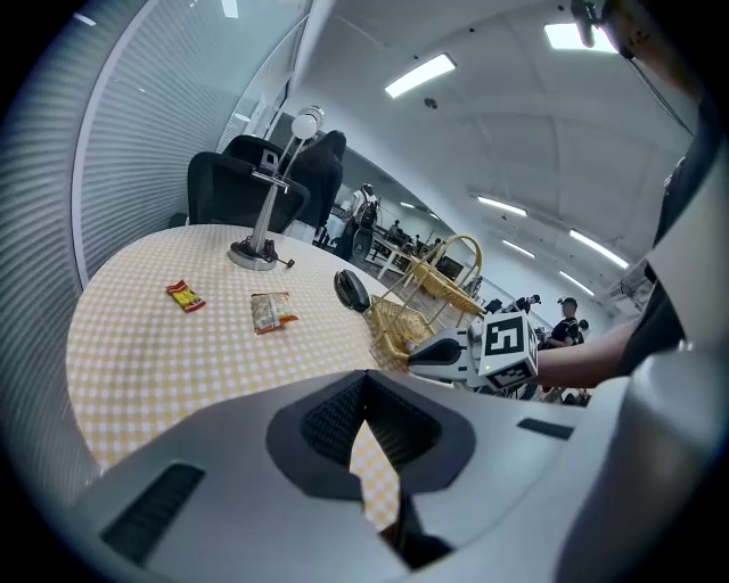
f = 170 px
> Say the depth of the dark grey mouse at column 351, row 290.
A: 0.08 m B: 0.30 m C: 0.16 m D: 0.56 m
D
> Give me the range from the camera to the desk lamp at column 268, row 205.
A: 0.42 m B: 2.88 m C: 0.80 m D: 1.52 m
A
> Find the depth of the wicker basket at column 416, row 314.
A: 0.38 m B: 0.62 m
B
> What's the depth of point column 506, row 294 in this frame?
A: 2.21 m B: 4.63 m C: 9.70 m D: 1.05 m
B
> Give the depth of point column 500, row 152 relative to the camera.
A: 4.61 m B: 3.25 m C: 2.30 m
C
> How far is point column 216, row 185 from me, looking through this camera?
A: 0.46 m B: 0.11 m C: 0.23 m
A
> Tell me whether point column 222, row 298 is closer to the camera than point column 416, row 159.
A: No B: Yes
B
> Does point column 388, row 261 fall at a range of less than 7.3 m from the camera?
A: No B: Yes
B
